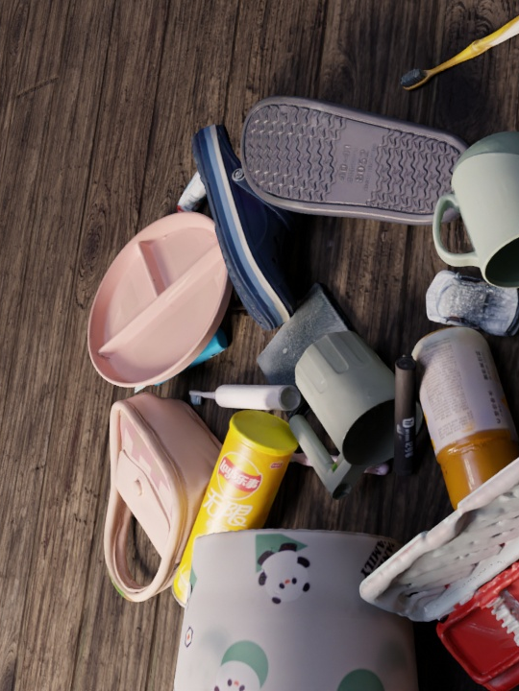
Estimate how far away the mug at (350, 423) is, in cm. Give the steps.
Edge pixels: (342, 331), (342, 495)
Real span parallel to the image plane ≈ 15.3 cm
Span in pixels = 495 − 331 = 164 px
Focal length ≈ 880 px
Depth = focal length × real span ÷ span in pixels = 880 × 15.3 ÷ 164 = 82.1 cm
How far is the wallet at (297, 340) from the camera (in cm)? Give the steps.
Edge pixels: (336, 302), (265, 378)
Real span parallel to the image plane ≈ 10.9 cm
Span in pixels = √((336 − 265)² + (378 − 302)²) = 104 px
Depth = focal length × real span ÷ span in pixels = 880 × 10.9 ÷ 104 = 92.2 cm
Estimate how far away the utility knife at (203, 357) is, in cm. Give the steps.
Edge pixels: (135, 393), (223, 331)
Real span parallel to the image plane ≈ 13.4 cm
Span in pixels = √((223 − 135)² + (393 − 331)²) = 108 px
Depth = focal length × real span ÷ span in pixels = 880 × 13.4 ÷ 108 = 109.2 cm
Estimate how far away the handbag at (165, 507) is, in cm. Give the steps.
Edge pixels: (150, 393), (139, 602)
Real span parallel to the image plane ≈ 24.5 cm
Span in pixels = √((150 − 139)² + (602 − 393)²) = 209 px
Depth = focal length × real span ÷ span in pixels = 880 × 24.5 ÷ 209 = 103.2 cm
